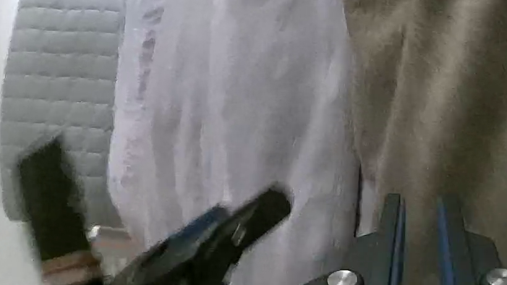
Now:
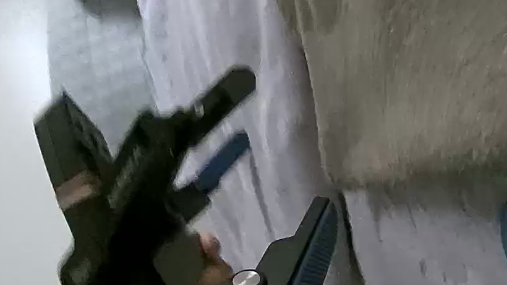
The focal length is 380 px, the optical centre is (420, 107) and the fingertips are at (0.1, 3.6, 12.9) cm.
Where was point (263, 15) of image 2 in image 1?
[324, 107]
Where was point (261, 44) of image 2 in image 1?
[308, 135]
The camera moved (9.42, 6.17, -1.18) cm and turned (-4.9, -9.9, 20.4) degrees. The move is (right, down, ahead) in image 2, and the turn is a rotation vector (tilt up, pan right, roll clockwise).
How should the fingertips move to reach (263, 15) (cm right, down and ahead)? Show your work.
Same point in image 1: (324, 107)
Lens distortion: too large to triangulate
Depth ≈ 25.4 cm
Right of the camera ≈ -11.4 cm
Down from the camera ≈ -6.7 cm
Offset = (right, down, depth) - fingertips = (-11.4, -6.7, 25.4) - (0.1, 3.6, 12.9) = (-11.5, -10.3, 12.5) cm
Between the fingers? no
